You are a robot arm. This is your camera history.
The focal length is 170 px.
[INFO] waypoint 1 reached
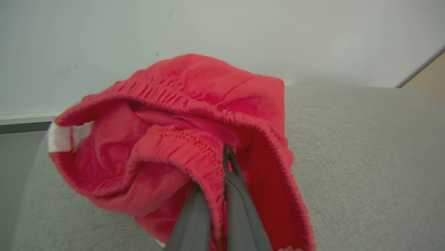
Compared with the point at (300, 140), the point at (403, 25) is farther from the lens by 253 mm.
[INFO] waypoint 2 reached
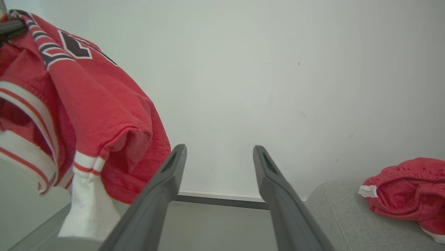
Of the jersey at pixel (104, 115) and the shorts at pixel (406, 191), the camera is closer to the jersey.
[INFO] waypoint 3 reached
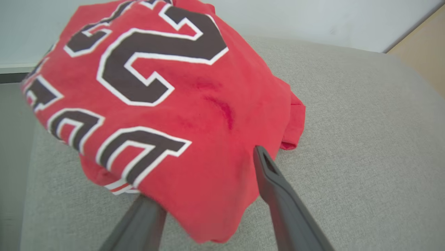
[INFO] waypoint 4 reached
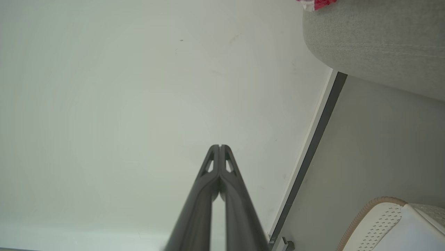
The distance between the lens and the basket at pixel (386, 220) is 339 mm.
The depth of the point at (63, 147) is 682 mm.
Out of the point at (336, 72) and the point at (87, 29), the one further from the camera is the point at (336, 72).
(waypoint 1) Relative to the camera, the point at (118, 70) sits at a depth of 396 mm.
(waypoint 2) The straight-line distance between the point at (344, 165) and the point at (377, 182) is 381 mm.
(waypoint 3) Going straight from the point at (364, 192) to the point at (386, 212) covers 33 mm.
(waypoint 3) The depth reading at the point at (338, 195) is 186 mm.
